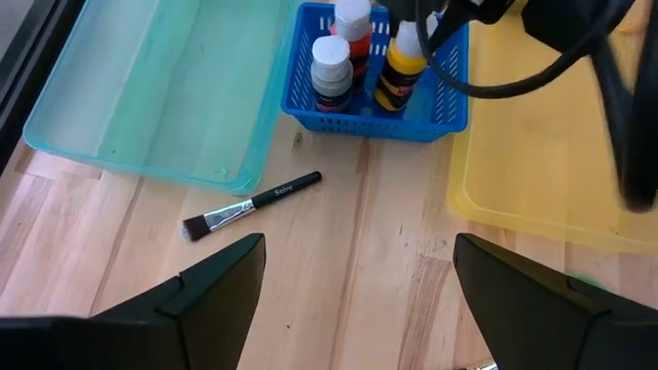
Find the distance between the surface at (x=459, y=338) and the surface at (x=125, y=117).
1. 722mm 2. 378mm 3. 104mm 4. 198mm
2. 378mm
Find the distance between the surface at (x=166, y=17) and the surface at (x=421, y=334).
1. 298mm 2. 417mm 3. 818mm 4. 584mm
2. 417mm
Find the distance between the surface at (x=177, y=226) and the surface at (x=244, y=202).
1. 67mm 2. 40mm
1. 67mm
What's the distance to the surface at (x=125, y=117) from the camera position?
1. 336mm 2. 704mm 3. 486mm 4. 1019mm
1. 336mm
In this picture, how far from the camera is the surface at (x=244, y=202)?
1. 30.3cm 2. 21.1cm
1. 30.3cm
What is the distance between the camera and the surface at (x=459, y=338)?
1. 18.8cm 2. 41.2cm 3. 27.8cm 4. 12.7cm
3. 27.8cm
